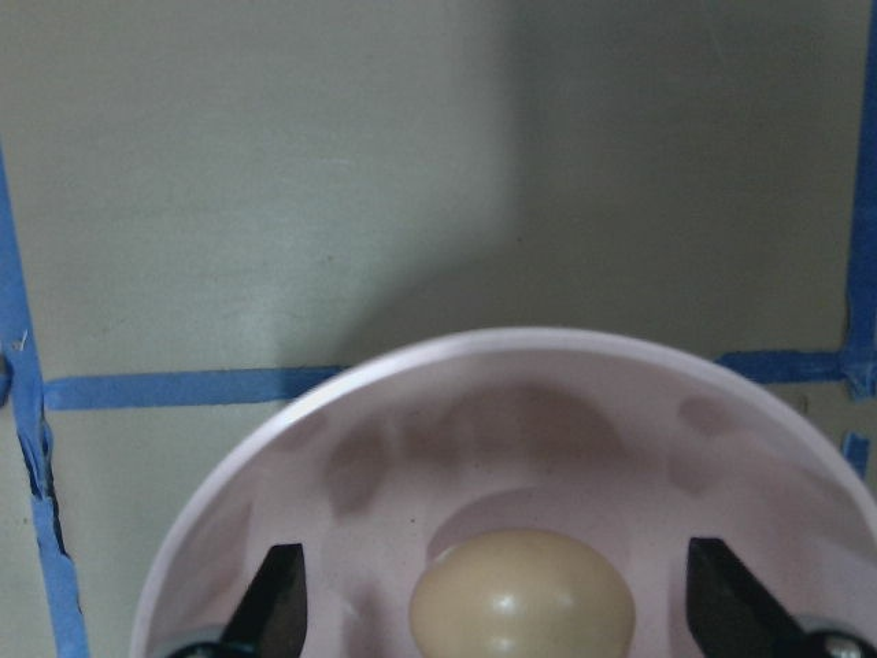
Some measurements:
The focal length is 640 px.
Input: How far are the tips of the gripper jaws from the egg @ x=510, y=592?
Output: My estimate: 0.010 m.
